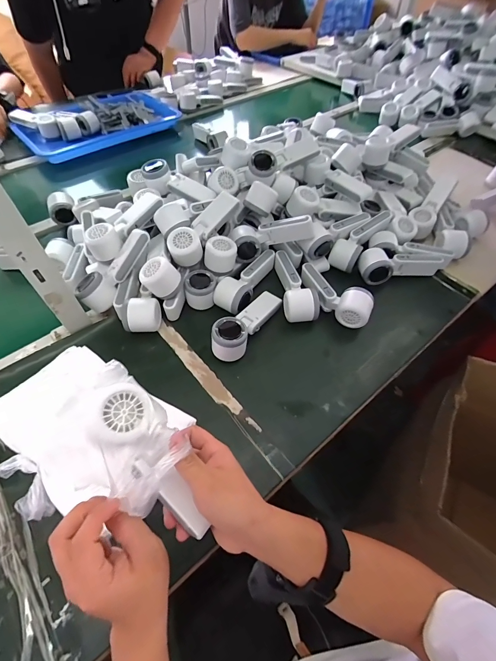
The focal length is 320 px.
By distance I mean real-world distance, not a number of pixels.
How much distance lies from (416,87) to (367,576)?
1.307 meters

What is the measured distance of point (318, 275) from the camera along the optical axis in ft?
2.002

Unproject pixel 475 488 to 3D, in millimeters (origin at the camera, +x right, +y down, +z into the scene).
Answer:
(773, 536, 1079)

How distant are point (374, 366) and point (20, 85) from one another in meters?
1.520

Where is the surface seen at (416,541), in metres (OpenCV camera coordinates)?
(0.327, 0.410, 0.616)

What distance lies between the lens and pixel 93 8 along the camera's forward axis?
98.7cm

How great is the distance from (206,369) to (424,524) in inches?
19.67

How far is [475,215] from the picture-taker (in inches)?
26.29

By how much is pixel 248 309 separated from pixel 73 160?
31.65 inches

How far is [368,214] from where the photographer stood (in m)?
0.684

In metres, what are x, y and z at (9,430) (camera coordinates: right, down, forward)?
(-0.306, 0.128, 0.407)

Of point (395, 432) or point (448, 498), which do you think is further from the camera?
point (395, 432)

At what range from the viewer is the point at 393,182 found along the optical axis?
767 mm

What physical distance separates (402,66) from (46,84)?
146.7 cm

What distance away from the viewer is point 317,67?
1.335 meters

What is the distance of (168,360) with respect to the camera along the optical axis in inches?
21.41

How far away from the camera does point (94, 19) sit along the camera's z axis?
1.191 metres

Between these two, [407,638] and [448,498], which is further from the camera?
[448,498]

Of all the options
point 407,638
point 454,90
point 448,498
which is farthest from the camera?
point 448,498

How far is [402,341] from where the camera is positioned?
1.881ft

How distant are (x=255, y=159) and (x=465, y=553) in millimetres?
811

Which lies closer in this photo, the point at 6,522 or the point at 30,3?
the point at 6,522

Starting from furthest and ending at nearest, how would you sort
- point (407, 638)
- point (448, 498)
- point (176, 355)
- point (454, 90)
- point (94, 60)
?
point (94, 60), point (448, 498), point (454, 90), point (176, 355), point (407, 638)
